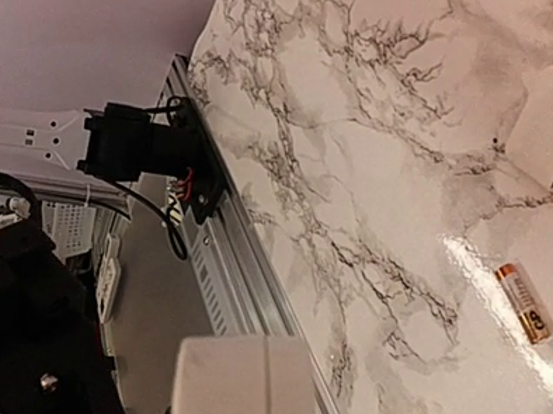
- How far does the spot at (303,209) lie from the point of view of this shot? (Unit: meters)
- 0.397 m.
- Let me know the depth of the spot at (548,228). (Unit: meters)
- 0.216 m.
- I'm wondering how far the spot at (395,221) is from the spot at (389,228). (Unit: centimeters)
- 0.6 cm.
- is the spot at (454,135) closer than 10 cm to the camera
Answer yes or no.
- No.
